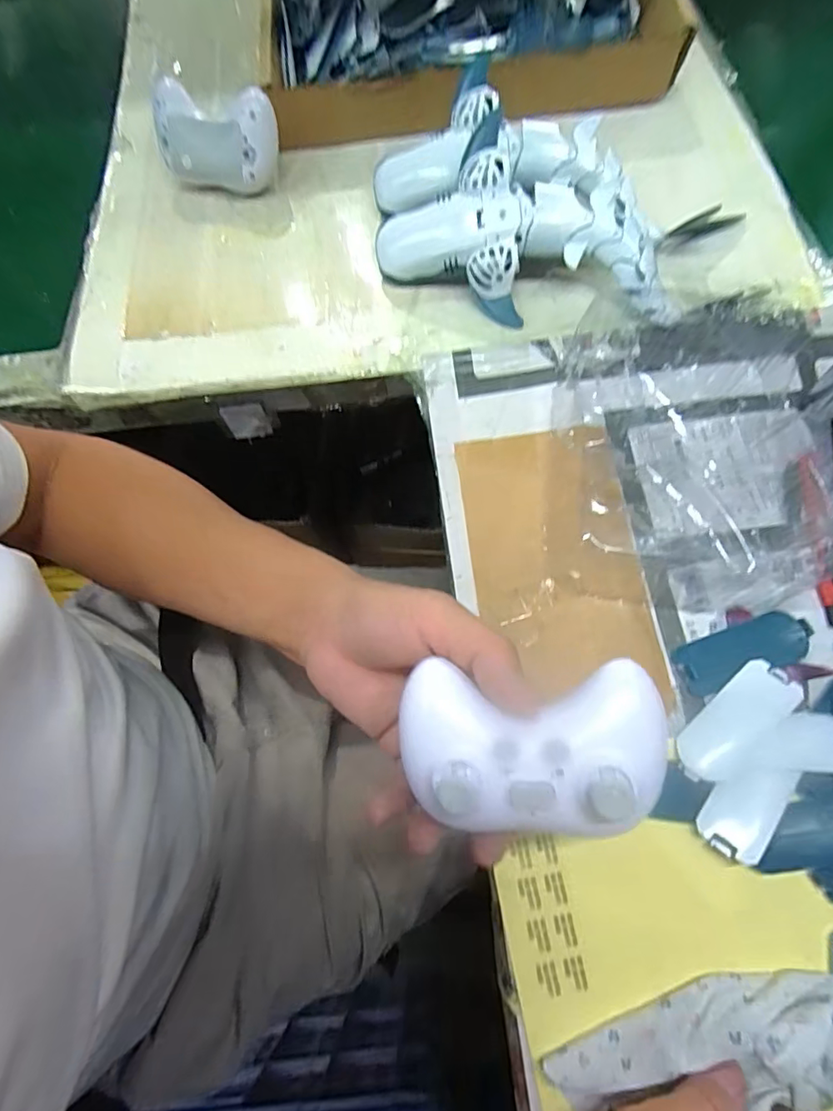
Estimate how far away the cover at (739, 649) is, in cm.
33.3
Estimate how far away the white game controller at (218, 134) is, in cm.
48.8
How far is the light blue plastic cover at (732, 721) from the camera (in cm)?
31.6
